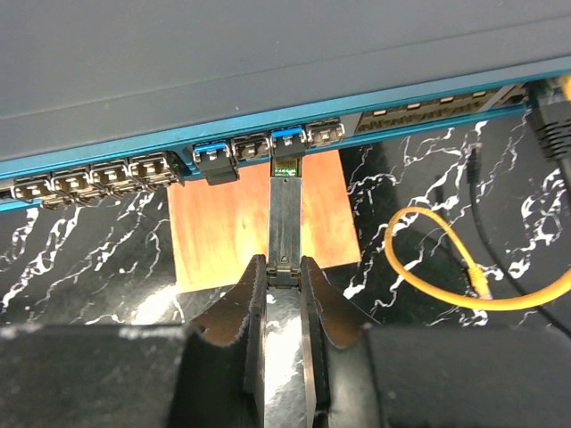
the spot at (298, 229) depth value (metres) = 0.137
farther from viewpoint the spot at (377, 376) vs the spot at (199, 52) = spot at (199, 52)
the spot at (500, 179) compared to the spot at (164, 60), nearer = spot at (164, 60)
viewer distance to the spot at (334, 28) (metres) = 0.129
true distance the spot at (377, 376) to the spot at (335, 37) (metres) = 0.126
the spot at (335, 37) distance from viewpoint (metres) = 0.128
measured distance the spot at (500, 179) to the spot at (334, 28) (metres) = 0.382
